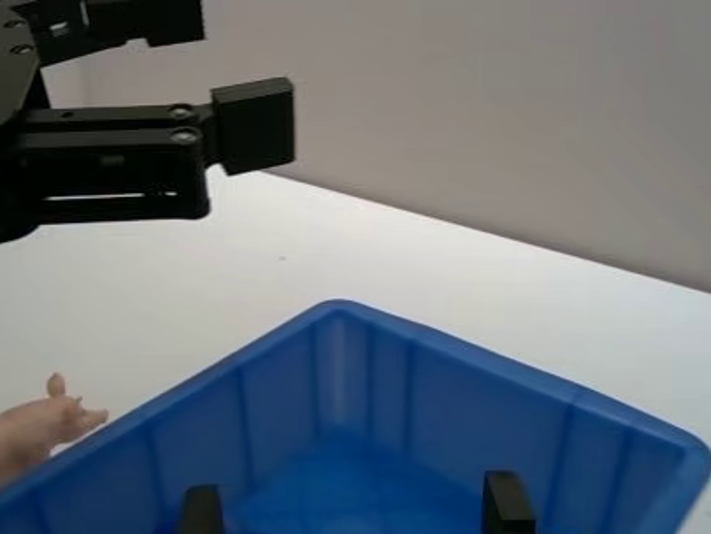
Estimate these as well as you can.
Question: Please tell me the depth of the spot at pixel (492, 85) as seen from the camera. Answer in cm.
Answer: Approx. 53.6 cm

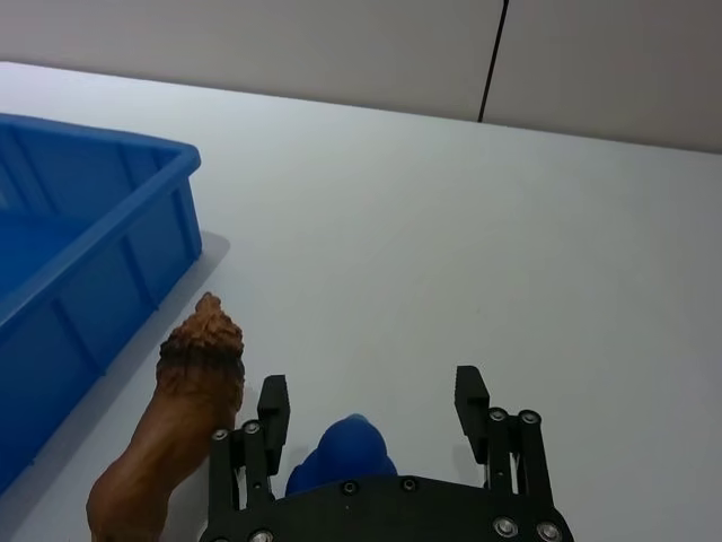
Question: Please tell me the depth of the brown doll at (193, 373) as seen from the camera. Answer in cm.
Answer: Approx. 16.0 cm

